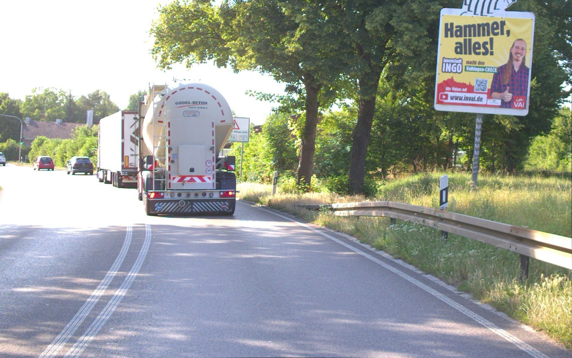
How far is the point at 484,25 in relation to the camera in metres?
27.4

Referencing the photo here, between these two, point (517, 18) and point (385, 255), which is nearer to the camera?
point (385, 255)

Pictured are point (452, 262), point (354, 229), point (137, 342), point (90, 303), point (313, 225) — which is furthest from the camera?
point (313, 225)

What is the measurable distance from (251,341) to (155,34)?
26.3 metres

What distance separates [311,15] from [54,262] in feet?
52.8

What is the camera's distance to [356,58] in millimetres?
29602

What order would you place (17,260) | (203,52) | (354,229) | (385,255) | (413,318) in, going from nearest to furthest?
(413,318), (17,260), (385,255), (354,229), (203,52)

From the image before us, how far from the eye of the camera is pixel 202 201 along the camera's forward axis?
28.2 meters

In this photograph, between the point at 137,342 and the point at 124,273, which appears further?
the point at 124,273

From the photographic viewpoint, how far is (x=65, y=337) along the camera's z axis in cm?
889

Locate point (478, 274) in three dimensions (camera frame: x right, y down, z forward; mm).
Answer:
(2480, 1253, 13032)

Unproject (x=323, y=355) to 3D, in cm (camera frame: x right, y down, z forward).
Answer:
(32, 145, 827)

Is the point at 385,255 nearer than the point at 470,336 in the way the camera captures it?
No

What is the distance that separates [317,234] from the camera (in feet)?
71.7

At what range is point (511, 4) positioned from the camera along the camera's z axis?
1074 inches

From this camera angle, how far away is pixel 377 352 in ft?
27.6

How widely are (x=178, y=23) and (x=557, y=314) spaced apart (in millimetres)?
25635

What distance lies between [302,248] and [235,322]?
8.51 metres

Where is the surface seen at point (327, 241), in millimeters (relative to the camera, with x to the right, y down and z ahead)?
(862, 1289, 20164)

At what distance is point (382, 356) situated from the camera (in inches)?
321

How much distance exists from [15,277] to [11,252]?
389 cm

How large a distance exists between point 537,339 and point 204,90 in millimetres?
20261

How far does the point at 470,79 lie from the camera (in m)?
27.5
